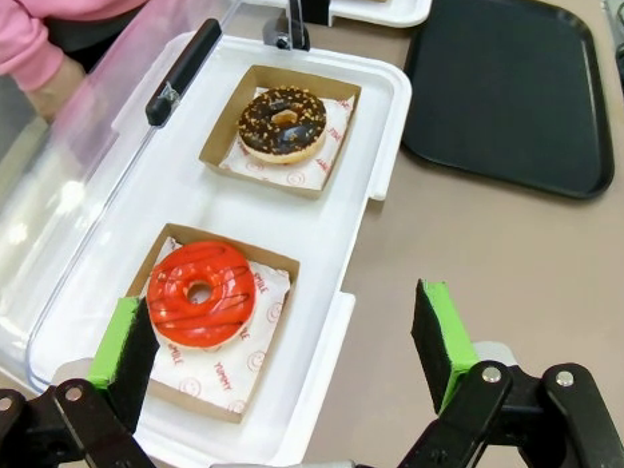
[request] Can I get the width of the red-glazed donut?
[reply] 91mm
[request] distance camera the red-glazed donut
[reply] 398mm
